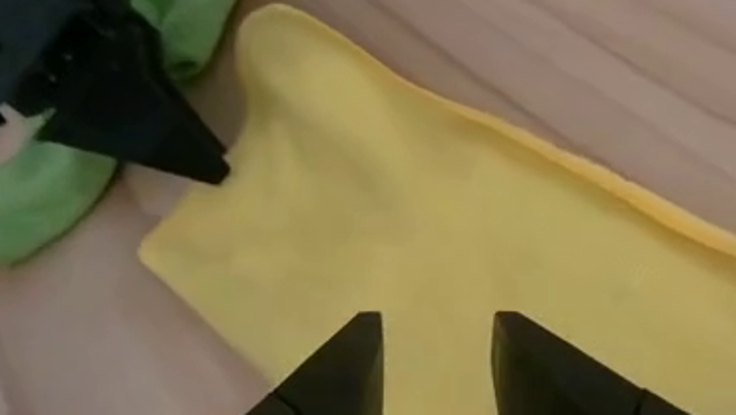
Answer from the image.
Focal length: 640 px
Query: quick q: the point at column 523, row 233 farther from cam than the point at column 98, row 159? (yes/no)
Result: No.
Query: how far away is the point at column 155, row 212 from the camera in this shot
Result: 0.352 m.
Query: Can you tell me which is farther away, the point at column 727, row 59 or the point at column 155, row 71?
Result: The point at column 155, row 71.
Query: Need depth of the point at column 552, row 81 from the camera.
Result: 0.262 m.
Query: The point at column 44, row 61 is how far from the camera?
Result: 0.262 m.
